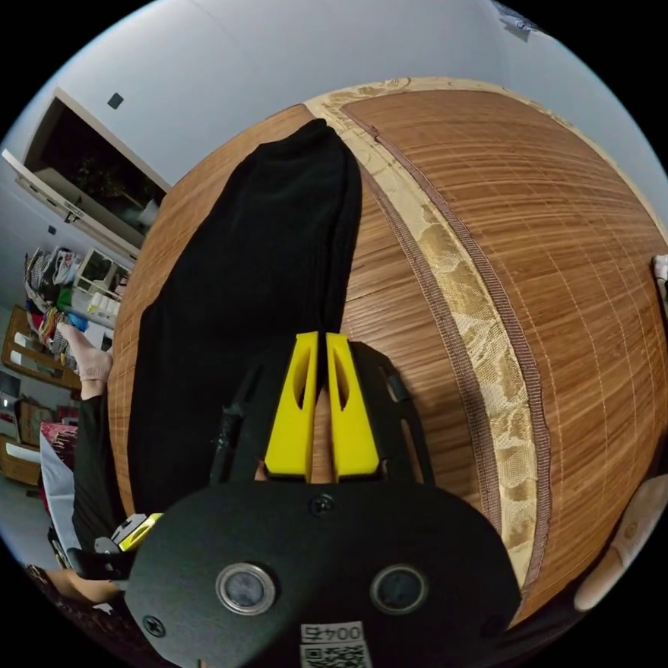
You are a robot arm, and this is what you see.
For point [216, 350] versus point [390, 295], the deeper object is point [216, 350].
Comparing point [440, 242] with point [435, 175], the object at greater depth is point [435, 175].
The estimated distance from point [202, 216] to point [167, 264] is 141 millimetres.
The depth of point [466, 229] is 184 millimetres.
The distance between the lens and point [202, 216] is 416 millimetres.
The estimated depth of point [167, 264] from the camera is 408 millimetres.
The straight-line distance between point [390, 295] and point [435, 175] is 196 millimetres.
